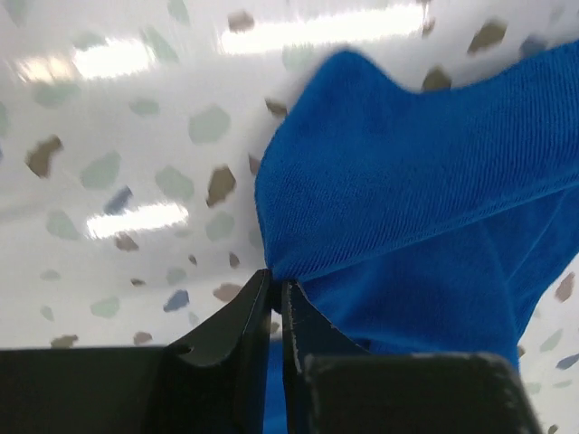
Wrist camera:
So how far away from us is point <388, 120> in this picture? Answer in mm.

158 mm

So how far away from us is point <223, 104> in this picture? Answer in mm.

152 mm

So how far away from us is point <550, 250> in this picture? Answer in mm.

205 mm

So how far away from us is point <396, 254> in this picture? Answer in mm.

181 mm

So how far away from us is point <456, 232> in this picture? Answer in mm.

185 mm

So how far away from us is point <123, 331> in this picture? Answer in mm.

182 mm

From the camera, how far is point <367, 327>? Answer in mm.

190 mm

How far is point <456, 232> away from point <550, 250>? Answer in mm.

69 mm

